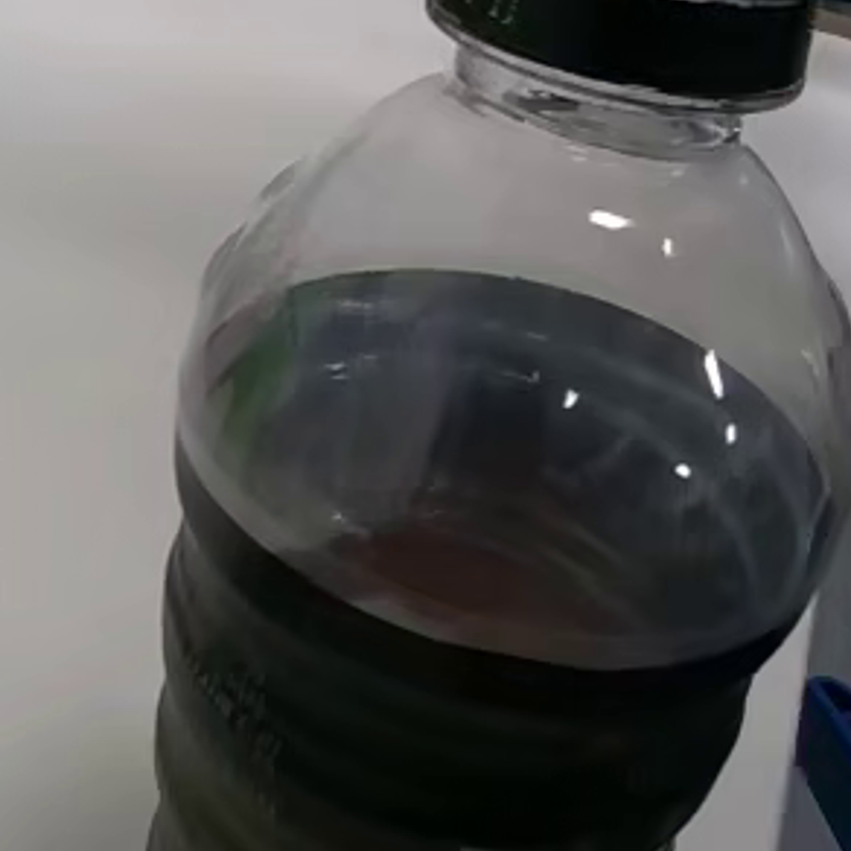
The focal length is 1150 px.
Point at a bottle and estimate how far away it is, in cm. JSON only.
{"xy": [496, 482], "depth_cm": 9.3}
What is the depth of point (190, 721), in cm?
12.0
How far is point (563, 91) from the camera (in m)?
0.090
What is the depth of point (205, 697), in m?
0.116
